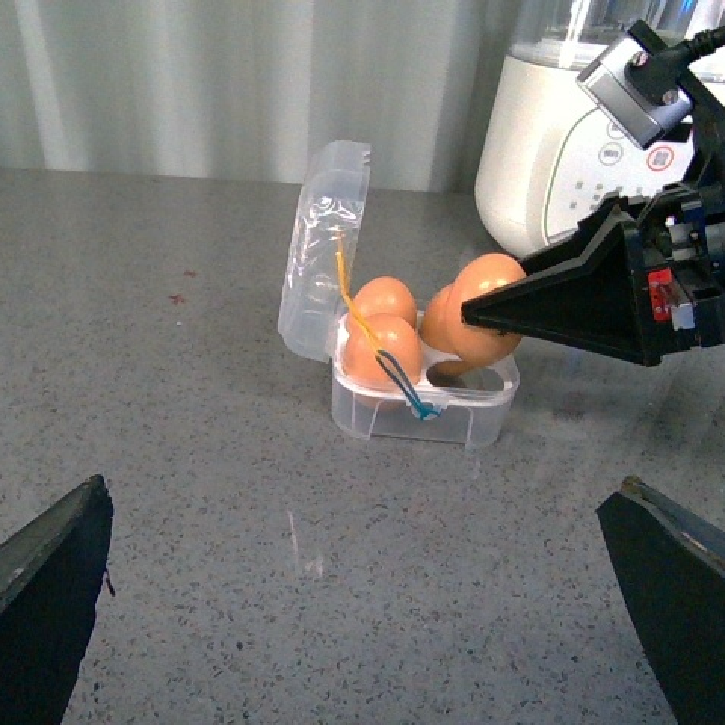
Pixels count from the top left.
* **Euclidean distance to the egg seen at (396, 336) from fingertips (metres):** 0.218
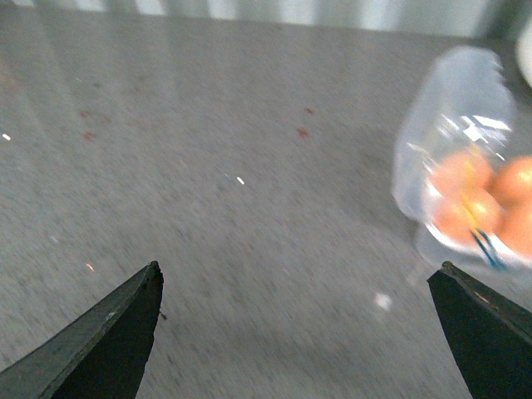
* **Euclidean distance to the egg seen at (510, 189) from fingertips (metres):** 0.239
